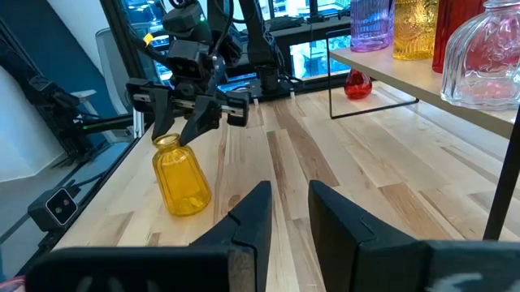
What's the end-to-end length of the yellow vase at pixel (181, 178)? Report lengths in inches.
4.5 in
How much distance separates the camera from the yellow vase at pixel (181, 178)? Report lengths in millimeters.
350 mm
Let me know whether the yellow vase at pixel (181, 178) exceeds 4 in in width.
no
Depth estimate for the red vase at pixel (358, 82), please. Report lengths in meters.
0.660 m
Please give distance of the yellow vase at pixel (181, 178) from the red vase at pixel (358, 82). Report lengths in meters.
0.506 m
